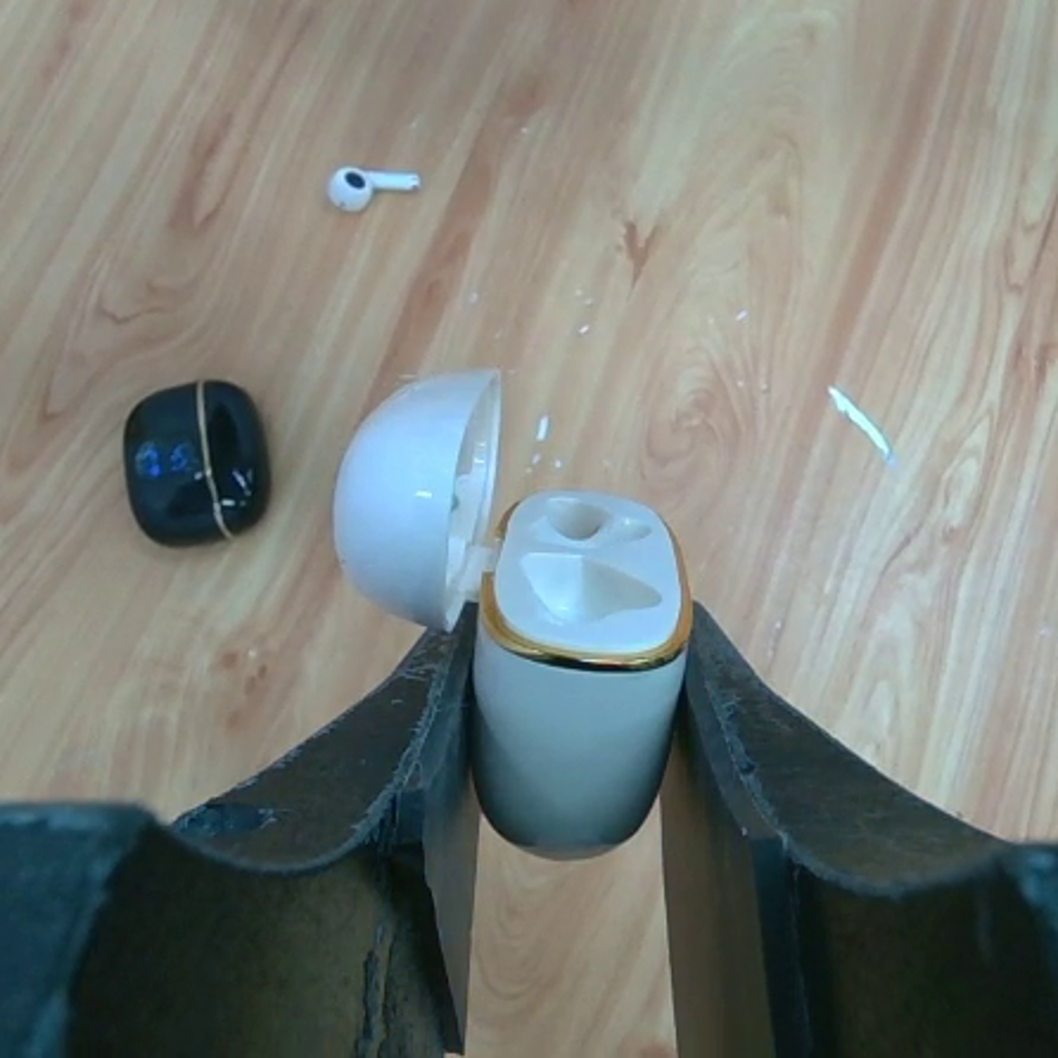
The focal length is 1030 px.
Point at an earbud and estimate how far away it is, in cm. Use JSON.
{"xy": [357, 181], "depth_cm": 36.4}
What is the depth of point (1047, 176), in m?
0.366
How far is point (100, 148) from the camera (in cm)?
37.9
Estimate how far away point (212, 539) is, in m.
0.326
